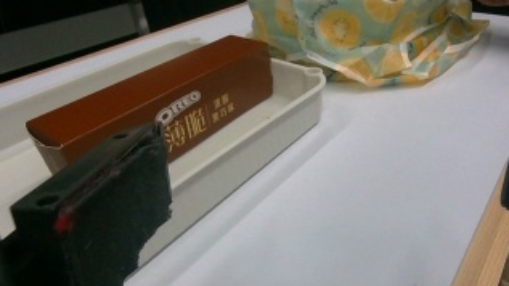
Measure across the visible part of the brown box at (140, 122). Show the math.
Physical size ≈ 18.6 cm
Edges: (47, 163), (270, 67)
Size in pixels = sqrt((270 - 47)^2 + (163 - 67)^2) = 243 px
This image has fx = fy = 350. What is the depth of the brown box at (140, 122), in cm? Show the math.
Distance from the camera = focal length * physical size / size in pixels = 350 * 18.6 / 243 = 26.8 cm
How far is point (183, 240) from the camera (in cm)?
20.8
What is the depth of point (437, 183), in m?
0.24
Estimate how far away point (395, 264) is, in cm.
18.9
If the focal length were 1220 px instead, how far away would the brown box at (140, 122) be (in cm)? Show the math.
Distance from the camera = focal length * physical size / size in pixels = 1220 * 18.6 / 243 = 93.4 cm
